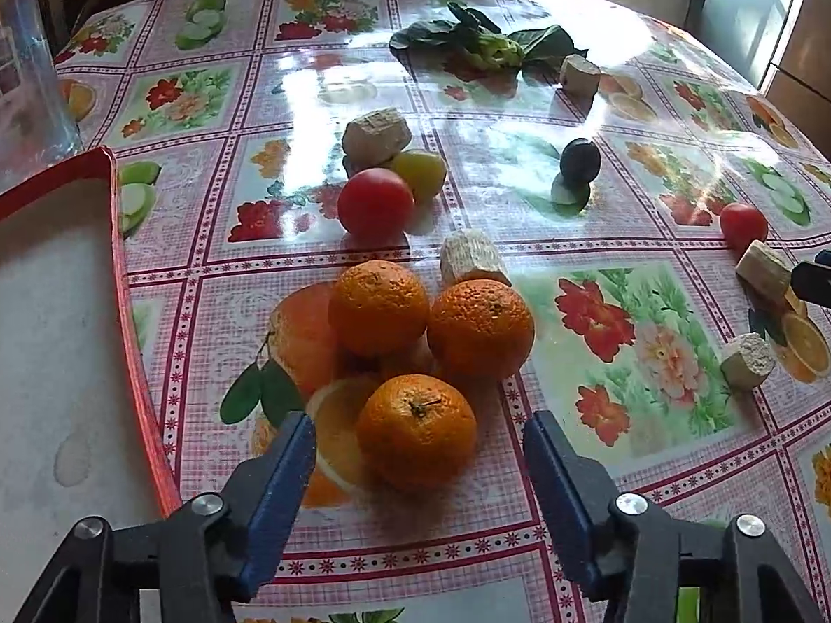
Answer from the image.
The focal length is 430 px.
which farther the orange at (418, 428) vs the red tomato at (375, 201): The red tomato
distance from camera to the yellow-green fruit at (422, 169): 19.7 centimeters
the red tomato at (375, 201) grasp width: 3.3 centimeters
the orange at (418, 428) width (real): 3.3 centimeters
